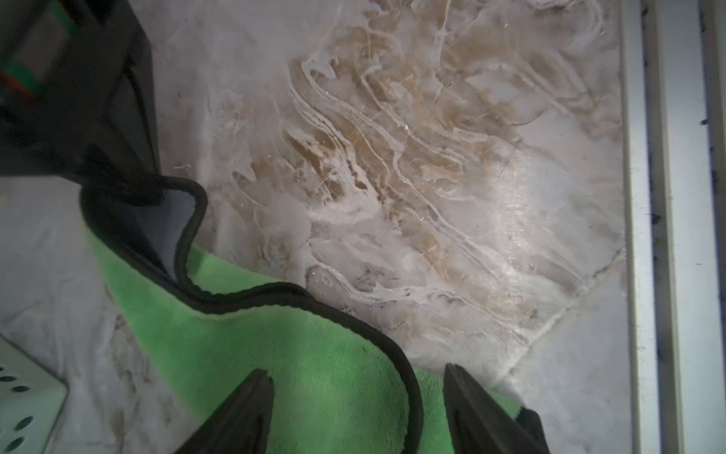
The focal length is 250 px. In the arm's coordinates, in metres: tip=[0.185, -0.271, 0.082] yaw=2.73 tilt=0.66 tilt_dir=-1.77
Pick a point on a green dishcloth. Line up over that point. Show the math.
Green dishcloth: at (341, 404)
Going straight down, the gripper lands at: (376, 340)
Offset right in the image ≈ -0.021 m
Offset up in the image ≈ -0.034 m
Image right, in the arm's axes = (cos(yaw), sin(yaw)) = (cos(2.73), sin(2.73)) = (-0.916, 0.400)
Image up, in the arm's axes = (-sin(yaw), cos(yaw)) = (-0.400, -0.916)
Move = offset right × image right + offset up × image up = -0.021 × (-0.916, 0.400) + (-0.034) × (-0.400, -0.916) = (0.033, 0.023) m
Target = tip + move = (0.185, -0.271) + (0.033, 0.023) = (0.218, -0.248) m
Distance to move = √(0.033² + 0.023²) = 0.040 m
Lined up before moving (within 0.02 m)? 0.040 ≥ 0.02, so no
